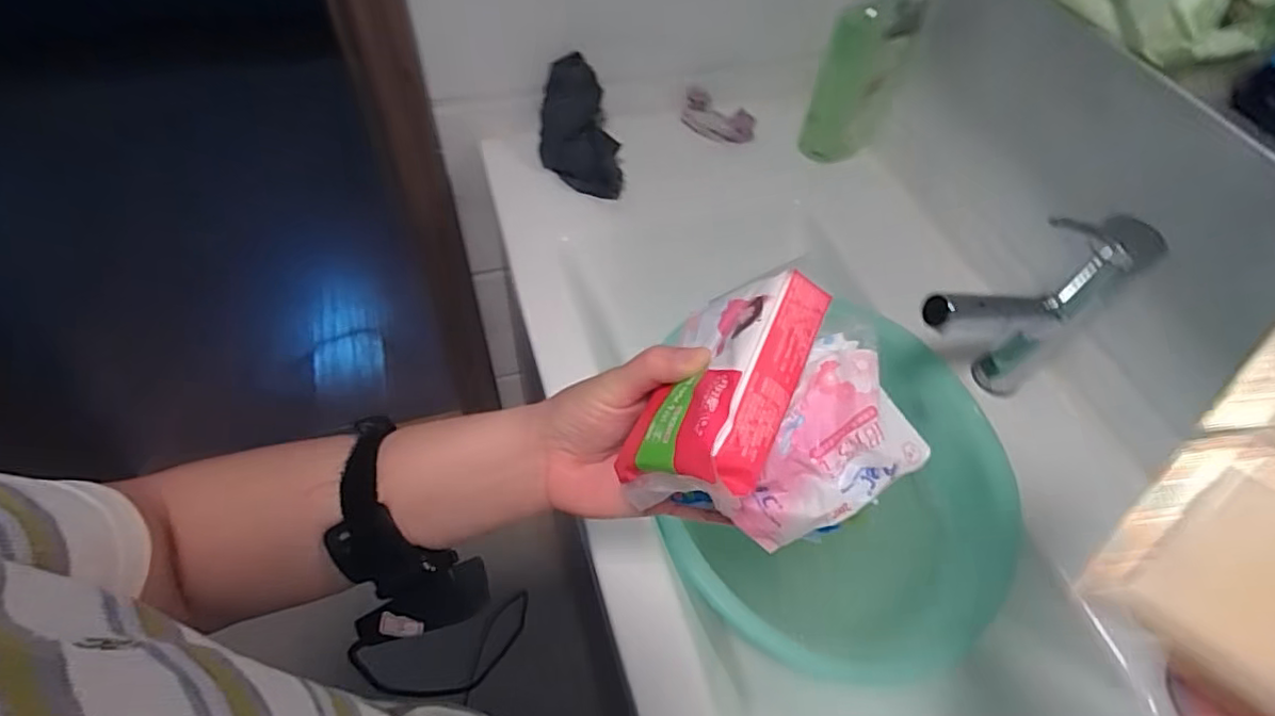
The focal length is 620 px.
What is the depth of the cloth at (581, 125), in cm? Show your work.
Edge pixels: (572, 51), (585, 194)
Actual size ≈ 17.8 cm
Size in the image = √((585 − 572)² + (194 − 51)²) = 144 px
Distance from the camera = focal length × actual size / size in the image = 620 × 17.8 / 144 = 76.6 cm
